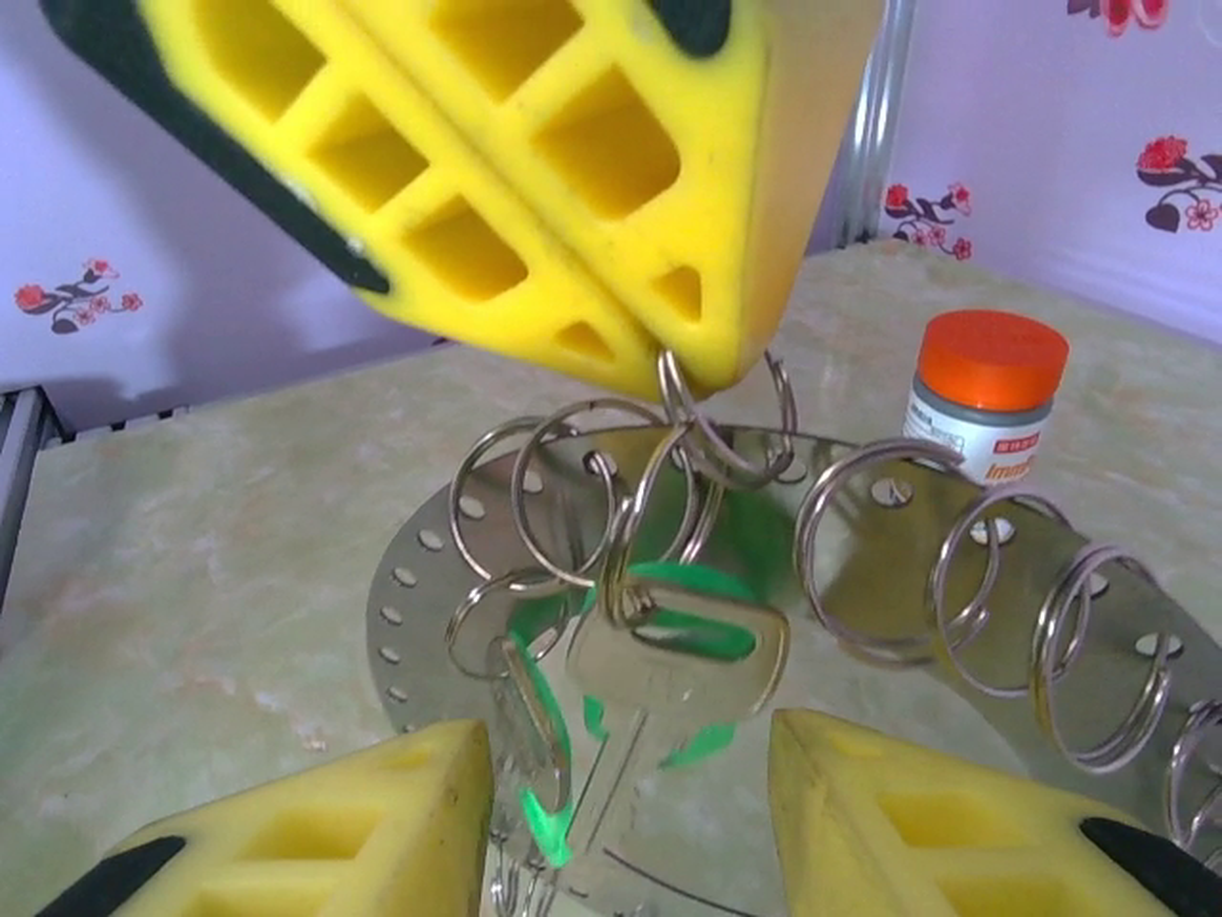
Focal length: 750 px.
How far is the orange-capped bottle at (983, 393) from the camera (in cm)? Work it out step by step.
Physical span ≈ 4.9 cm
Edge pixels: (916, 372), (1047, 414)
Span in pixels = √((1047 - 916)² + (414 - 372)²) = 138 px
Depth = focal length · physical span / span in pixels = 750 · 4.9 / 138 = 26.6 cm
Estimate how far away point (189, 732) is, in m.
0.278
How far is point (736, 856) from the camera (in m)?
0.233
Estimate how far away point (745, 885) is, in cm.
22.5
